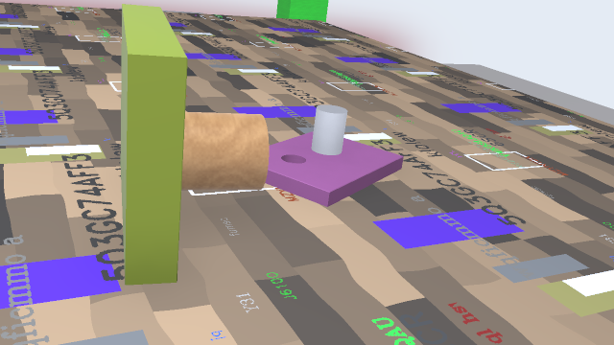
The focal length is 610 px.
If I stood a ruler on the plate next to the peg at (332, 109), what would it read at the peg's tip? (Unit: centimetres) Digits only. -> 3.7
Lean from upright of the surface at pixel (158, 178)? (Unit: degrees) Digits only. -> 0
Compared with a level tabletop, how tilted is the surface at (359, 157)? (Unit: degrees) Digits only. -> 0
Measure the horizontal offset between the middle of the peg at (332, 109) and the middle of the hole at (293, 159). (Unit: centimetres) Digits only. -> 4.3
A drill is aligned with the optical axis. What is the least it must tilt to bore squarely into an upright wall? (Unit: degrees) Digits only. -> 21
